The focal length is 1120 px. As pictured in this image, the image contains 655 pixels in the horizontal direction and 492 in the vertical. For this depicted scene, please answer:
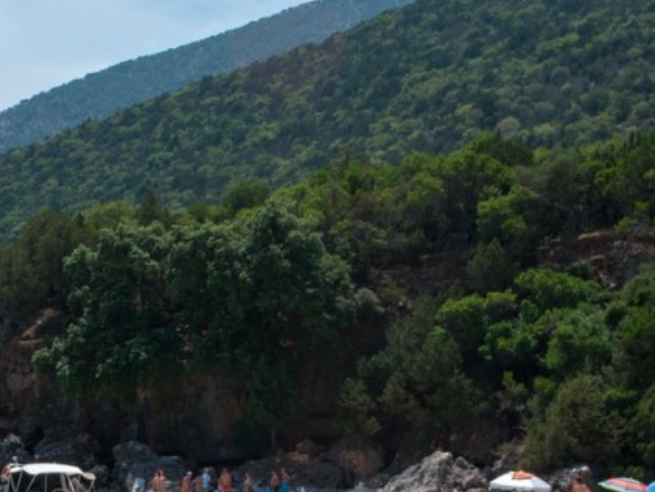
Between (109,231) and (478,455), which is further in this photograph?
(109,231)

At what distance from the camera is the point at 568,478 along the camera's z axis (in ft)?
116

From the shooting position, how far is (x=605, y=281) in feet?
168

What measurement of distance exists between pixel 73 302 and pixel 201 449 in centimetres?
1001

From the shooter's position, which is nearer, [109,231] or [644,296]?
[644,296]

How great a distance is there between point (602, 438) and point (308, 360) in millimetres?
20074

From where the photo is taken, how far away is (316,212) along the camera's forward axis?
57.9 m

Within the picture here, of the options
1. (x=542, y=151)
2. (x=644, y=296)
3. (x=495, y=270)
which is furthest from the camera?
(x=542, y=151)

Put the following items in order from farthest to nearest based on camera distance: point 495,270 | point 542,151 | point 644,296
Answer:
point 542,151
point 495,270
point 644,296

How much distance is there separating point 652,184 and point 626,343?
52.8 ft

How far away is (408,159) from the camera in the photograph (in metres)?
63.6

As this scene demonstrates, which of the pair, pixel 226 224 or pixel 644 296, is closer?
pixel 644 296

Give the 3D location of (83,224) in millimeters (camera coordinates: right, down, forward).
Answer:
(-13906, -1183, 63606)

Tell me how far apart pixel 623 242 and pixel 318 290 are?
1420 cm

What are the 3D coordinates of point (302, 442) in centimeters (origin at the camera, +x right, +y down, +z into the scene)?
(-116, 921, 5183)

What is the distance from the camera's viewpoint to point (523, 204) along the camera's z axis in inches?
2120

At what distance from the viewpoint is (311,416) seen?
176 ft

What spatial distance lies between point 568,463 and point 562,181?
20.2 metres

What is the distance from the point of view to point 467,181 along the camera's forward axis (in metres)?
56.5

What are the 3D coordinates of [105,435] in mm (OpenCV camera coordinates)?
(-11603, 9853, 57633)

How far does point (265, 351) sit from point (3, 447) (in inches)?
571

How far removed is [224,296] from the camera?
5319 centimetres

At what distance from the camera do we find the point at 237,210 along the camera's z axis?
64298 mm
